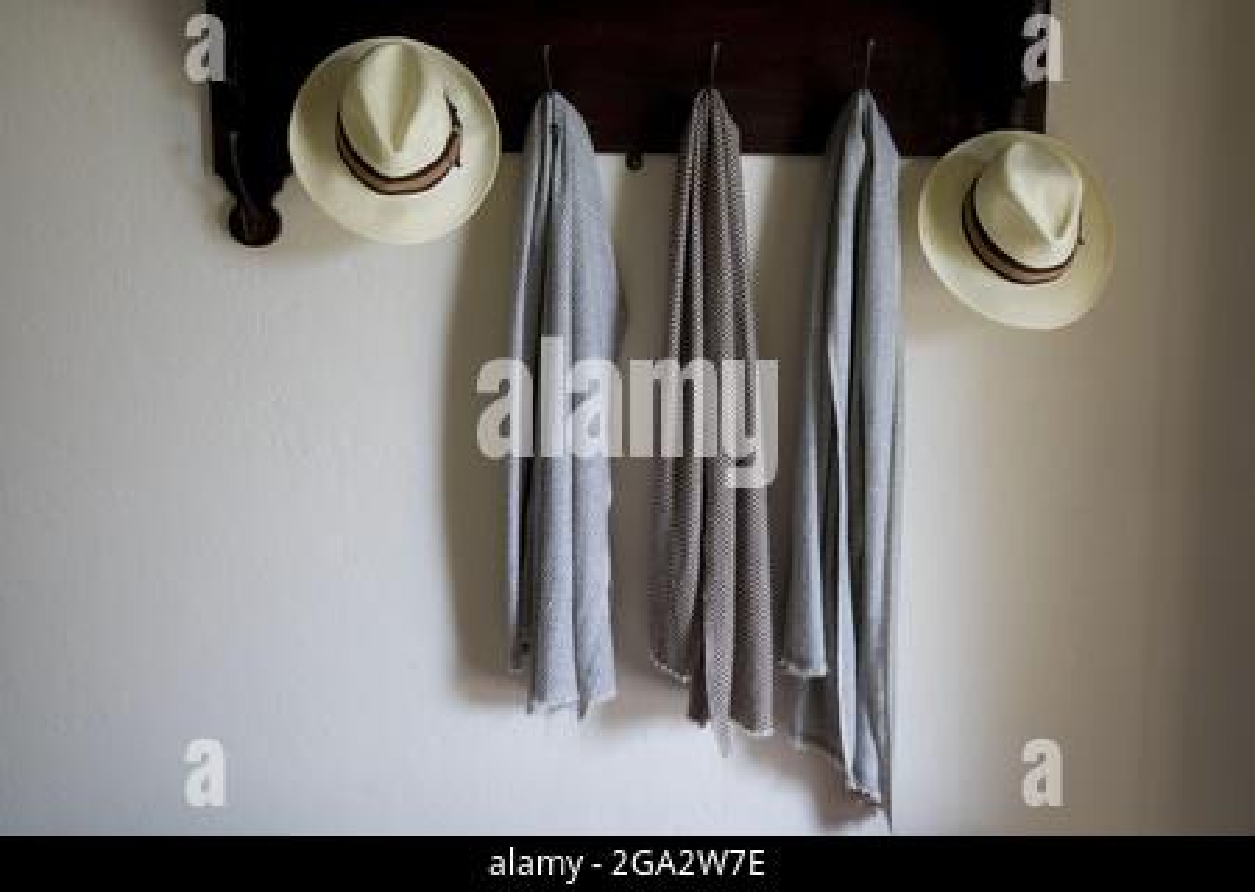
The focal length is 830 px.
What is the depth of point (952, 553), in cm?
134.2
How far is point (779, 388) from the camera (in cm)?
130.2
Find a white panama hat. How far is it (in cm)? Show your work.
Position in the image: (394, 140)
Endpoints: (305, 82), (483, 199)
Apparent size = √((483 − 305)² + (199 − 82)²) = 213 px
Actual size ≈ 29.7 cm
Depth = focal length × actual size / apparent size = 830 × 29.7 / 213 = 115.7 cm
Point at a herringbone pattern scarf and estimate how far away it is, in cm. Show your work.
Position in the image: (695, 486)
Endpoints: (706, 90), (723, 748)
Apparent size = √((723 − 706)² + (748 − 90)²) = 658 px
Actual size ≈ 96.6 cm
Depth = focal length × actual size / apparent size = 830 × 96.6 / 658 = 121.9 cm
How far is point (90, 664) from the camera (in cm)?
135.5
